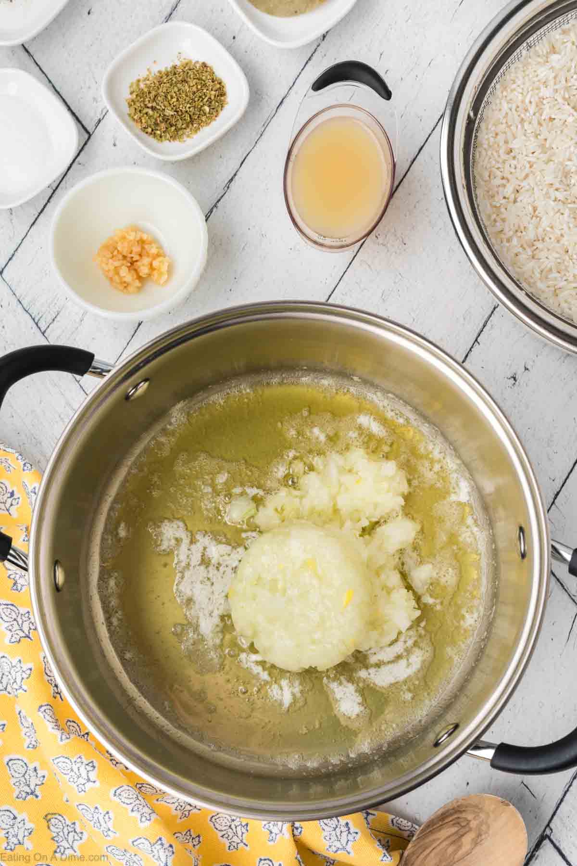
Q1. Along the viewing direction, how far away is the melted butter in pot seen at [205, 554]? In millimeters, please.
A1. 525

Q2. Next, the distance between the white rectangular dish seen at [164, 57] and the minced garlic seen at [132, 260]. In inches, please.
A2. 4.2

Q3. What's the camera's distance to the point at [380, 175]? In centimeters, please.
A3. 51.2

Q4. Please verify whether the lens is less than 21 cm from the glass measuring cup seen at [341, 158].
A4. No.

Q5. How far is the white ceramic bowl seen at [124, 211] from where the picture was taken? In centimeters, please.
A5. 53.4

